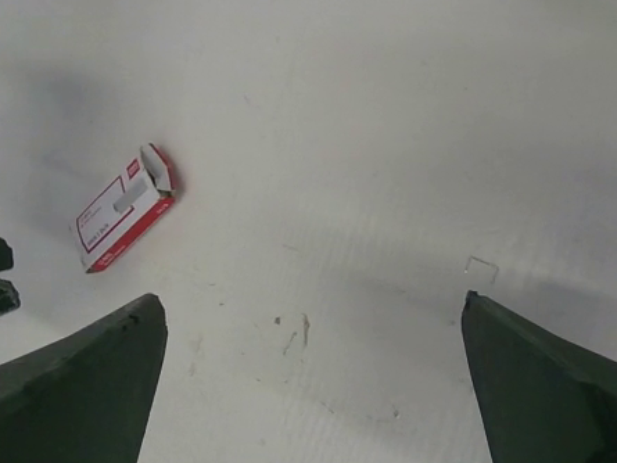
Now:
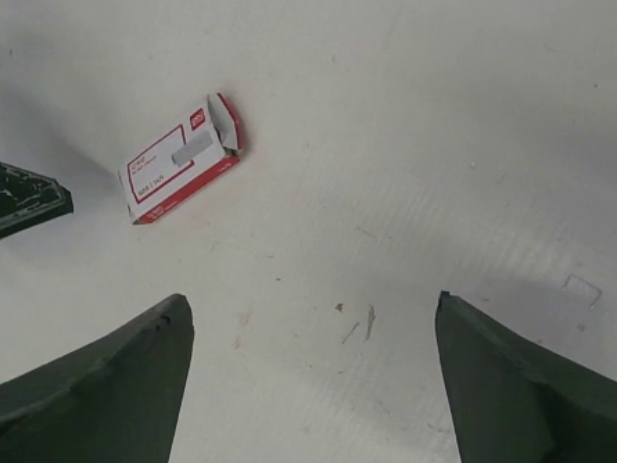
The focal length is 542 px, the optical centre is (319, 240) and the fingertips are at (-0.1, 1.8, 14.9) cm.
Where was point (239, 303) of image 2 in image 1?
[189, 332]
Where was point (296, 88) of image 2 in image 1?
[217, 129]
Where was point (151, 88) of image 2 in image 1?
[92, 148]
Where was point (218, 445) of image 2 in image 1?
out of view
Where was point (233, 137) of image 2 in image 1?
[166, 180]
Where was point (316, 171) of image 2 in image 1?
[243, 199]
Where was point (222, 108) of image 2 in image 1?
[154, 156]
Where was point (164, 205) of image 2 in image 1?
[112, 251]
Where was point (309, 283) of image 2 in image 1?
[249, 303]
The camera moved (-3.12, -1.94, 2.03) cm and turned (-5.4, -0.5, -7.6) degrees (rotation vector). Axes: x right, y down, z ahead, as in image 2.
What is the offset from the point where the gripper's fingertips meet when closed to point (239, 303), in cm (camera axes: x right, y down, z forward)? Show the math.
Match in image 1: (189, 332)
Lens distortion: small
With the camera's turn undone = (189, 332) rotated by (5.4, 0.5, 7.6) degrees = (188, 263)
Disparity in x = 188 - 239 = -51 px
Pixels from centre = 188 - 319 = -131 px
Depth = (focal length × move right - pixels from centre × move ahead) / disparity = (542 × (-3.12) - (-131) × 2.03) / (-51) = (-1691.04 - (-265.93)) / (-51) = -1425.11 / (-51) = 27.9 cm
Right of the camera = (x - centre x) × depth / focal length = (239 - 319) × 27.9 / 542 = -4.1 cm
Down from the camera = (y - centre y) × depth / focal length = (303 - 240) × 27.9 / 542 = 3.2 cm
From the fingertips = (right, down, depth) - fingertips = (-4.1, 3.2, 27.9) - (-0.1, 1.8, 14.9) = (-4.0, 1.4, 13.0) cm
If I closed now, would that point be between the fingertips? no
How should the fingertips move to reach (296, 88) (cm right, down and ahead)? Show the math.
Match in image 1: (217, 129)
Lens distortion: small
With the camera's turn undone = (217, 129) rotated by (5.4, 0.5, 7.6) degrees = (239, 62)
Disparity in x = 239 - 296 = -57 px
Pixels from centre = 239 - 319 = -80 px
Depth = (focal length × move right - pixels from centre × move ahead) / disparity = (542 × (-3.12) - (-80) × 2.03) / (-57) = (-1691.04 - (-162.4)) / (-57) = -1528.64 / (-57) = 26.8 cm
Right of the camera = (x - centre x) × depth / focal length = (296 - 319) × 26.8 / 542 = -1.1 cm
Down from the camera = (y - centre y) × depth / focal length = (88 - 240) × 26.8 / 542 = -7.5 cm
From the fingertips = (right, down, depth) - fingertips = (-1.1, -7.5, 26.8) - (-0.1, 1.8, 14.9) = (-1.0, -9.3, 11.9) cm
If I closed now, would that point be between the fingertips? no
